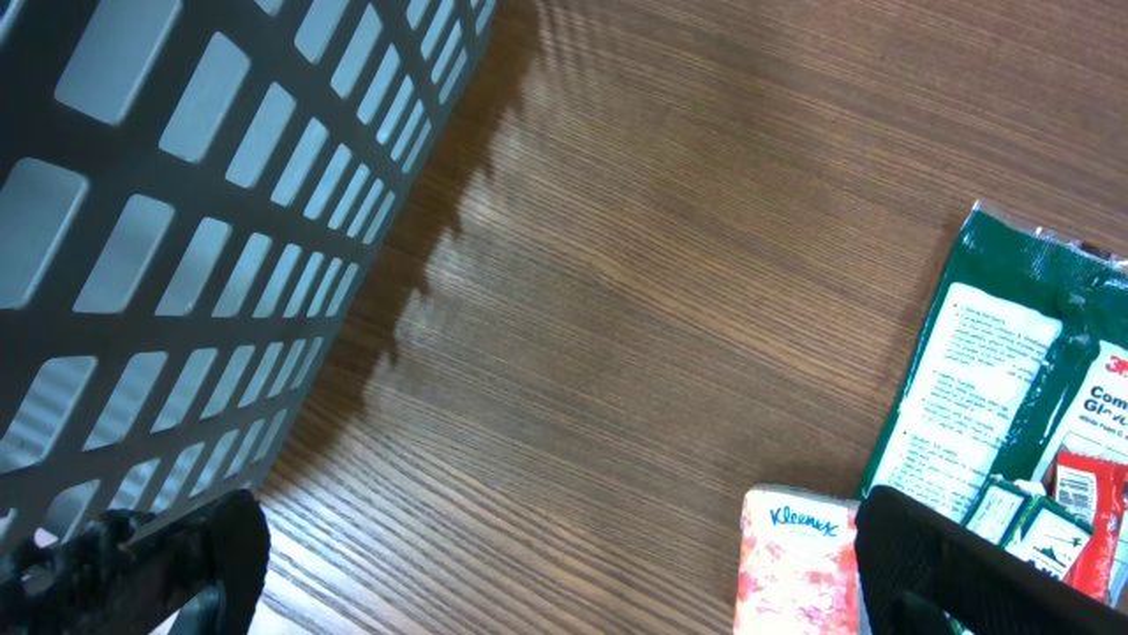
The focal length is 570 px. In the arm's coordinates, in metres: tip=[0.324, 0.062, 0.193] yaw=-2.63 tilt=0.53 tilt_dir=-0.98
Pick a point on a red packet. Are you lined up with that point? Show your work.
Red packet: at (1090, 477)
Going straight down, the gripper lands at: (581, 413)
Offset right in the picture ≈ 0.240 m
Offset up in the picture ≈ -0.026 m
Picture right, in the arm's axes = (cos(yaw), sin(yaw)) = (cos(-2.63), sin(-2.63)) = (-0.872, -0.490)
Picture up, in the arm's axes = (-sin(yaw), cos(yaw)) = (0.490, -0.872)
Move = offset right * picture right + offset up * picture up = 0.240 * (-0.872, -0.490) + (-0.026) * (0.490, -0.872) = (-0.222, -0.095) m
Target = tip + move = (0.324, 0.062) + (-0.222, -0.095) = (0.102, -0.033) m
Length of the move = sqrt((-0.222)^2 + (-0.095)^2) = 0.241 m
Lined up (within 0.02 m)? 0.241 >= 0.02, so no
